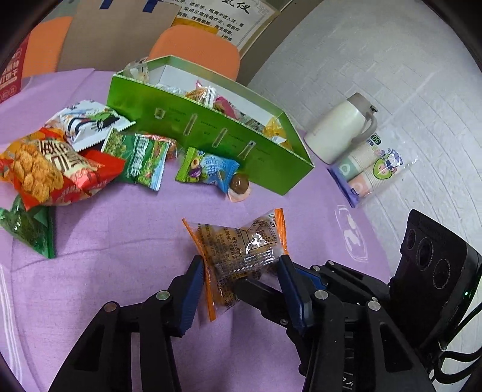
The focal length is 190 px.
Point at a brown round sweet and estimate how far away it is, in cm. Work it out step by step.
Position in the image: (240, 183)
Edge pixels: (231, 178), (248, 187)
Size in pixels = sqrt((248 - 231)**2 + (187 - 178)**2) = 19 px
Physical size ~ 2.3 cm
Depth = focal length * physical size / size in pixels = 190 * 2.3 / 19 = 23.0 cm
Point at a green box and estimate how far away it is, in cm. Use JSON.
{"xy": [159, 112], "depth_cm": 16.5}
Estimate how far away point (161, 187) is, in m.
0.169
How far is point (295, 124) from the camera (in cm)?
71.6
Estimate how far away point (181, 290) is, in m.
0.083
